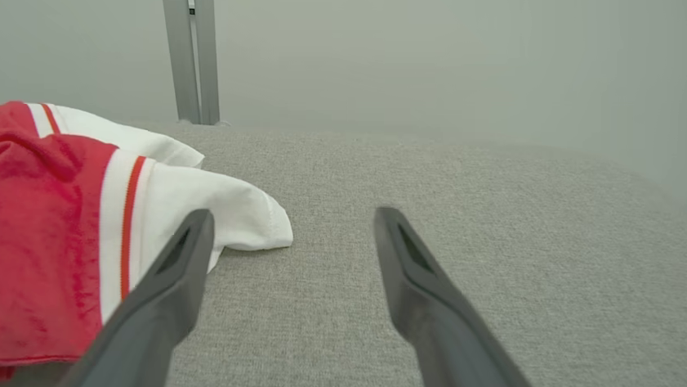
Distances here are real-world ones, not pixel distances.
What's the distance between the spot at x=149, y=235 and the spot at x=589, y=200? roughly 13.4 inches
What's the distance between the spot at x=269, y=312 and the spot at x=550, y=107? roughly 27.0 inches
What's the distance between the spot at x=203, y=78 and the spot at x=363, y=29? roughly 10.9 inches
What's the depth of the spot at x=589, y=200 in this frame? roughly 14.1 inches
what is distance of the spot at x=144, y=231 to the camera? roughly 6.8 inches
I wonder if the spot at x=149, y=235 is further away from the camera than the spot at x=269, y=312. nope
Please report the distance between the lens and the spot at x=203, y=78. roughly 26.1 inches
